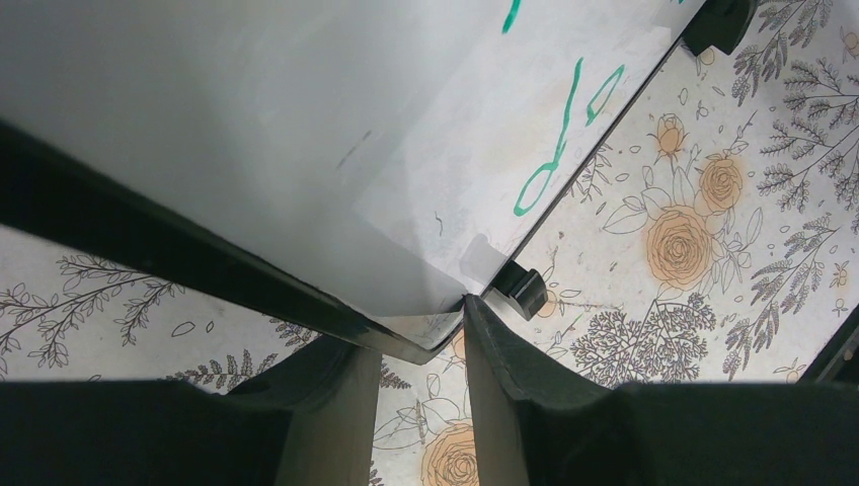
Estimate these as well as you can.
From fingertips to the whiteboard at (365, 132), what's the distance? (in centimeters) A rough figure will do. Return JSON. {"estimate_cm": 10}
